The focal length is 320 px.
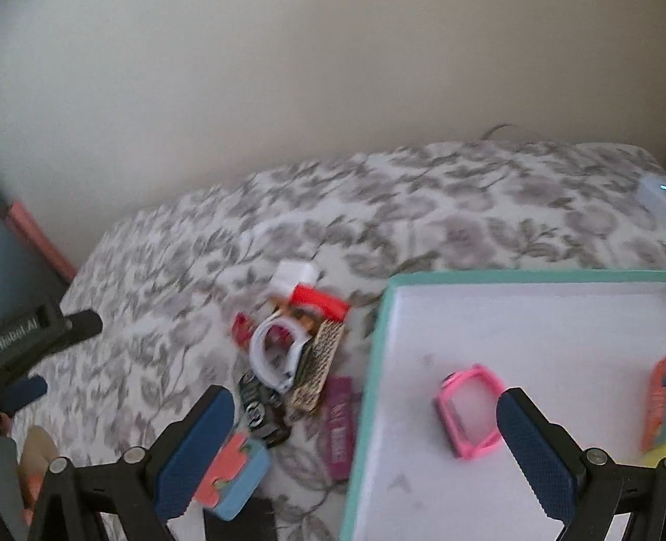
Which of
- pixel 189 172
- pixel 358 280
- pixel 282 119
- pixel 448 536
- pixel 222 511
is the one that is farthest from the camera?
pixel 189 172

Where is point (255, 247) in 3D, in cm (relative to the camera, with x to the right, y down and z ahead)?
(-10.2, -3.1, 41.2)

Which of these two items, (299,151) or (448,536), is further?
(299,151)

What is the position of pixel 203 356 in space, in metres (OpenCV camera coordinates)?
(-0.145, 0.092, 0.321)

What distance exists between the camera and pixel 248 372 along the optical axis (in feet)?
0.90

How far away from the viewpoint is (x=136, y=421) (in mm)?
293

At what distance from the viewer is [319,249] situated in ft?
1.19

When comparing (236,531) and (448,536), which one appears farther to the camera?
(236,531)

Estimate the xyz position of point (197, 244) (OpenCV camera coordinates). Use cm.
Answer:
(-21.9, -4.4, 48.0)

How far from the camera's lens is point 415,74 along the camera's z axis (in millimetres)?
396

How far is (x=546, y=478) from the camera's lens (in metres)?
0.06

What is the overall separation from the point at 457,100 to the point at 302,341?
1.350 ft

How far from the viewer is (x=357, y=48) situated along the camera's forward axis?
0.39 metres

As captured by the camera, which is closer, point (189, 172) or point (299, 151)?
point (299, 151)

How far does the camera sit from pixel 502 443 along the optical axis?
0.17 metres

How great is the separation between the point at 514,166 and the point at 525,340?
0.25 m

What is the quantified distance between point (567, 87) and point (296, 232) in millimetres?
459

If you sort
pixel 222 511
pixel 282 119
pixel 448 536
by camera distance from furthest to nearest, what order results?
pixel 282 119, pixel 222 511, pixel 448 536

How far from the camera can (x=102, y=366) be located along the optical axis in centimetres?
38.1

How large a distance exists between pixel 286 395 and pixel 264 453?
0.06 m

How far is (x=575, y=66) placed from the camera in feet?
0.95

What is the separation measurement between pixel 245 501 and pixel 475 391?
186 mm

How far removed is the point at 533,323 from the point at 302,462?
0.711 ft
